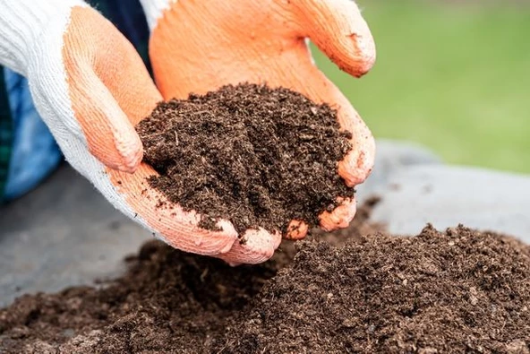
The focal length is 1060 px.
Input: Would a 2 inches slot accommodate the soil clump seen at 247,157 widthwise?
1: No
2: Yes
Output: 1
